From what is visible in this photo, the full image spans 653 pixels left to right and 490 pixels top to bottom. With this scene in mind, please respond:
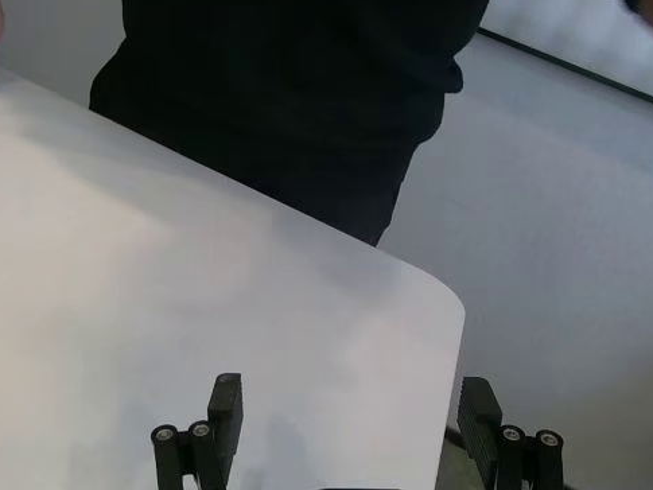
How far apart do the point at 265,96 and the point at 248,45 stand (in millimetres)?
47

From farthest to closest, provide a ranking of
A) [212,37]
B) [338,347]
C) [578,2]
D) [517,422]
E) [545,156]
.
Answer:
[517,422]
[545,156]
[578,2]
[212,37]
[338,347]

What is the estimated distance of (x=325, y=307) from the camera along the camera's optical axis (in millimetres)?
394

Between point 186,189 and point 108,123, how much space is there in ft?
0.458

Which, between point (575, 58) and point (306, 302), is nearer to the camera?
point (306, 302)

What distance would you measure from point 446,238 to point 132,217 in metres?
0.974

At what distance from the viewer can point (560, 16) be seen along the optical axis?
40.65 inches

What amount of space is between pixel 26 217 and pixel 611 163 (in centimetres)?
112.0

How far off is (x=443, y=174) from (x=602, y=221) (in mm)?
356

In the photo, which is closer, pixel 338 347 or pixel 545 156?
pixel 338 347

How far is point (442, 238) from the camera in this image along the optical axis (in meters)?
1.280

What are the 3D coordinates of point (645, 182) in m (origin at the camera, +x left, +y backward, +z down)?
(-0.666, -1.114, -0.131)

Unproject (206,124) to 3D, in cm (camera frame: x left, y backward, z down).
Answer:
(12.0, -53.1, -12.1)

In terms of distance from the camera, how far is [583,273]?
121.6 cm

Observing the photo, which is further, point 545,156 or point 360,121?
point 545,156

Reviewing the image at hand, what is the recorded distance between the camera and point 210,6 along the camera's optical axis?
1.530 feet

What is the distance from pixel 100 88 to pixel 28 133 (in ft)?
0.575

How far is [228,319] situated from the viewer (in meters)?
0.342

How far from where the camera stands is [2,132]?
44.5 cm

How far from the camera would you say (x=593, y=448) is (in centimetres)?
137.2

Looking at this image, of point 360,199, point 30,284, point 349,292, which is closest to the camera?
point 30,284

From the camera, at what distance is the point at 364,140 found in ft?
1.724

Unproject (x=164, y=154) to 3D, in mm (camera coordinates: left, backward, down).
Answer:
(160, -522, -90)
